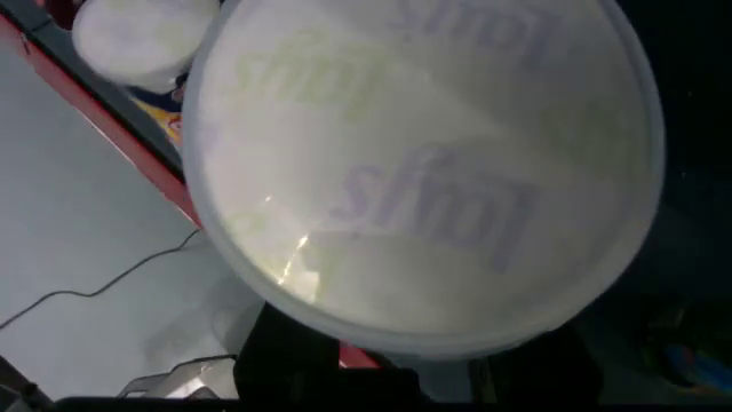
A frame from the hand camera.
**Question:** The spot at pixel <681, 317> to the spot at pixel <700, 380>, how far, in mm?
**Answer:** ~49 mm

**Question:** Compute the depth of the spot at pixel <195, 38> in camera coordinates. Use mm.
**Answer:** ~167 mm

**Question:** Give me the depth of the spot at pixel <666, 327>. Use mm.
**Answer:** ~291 mm

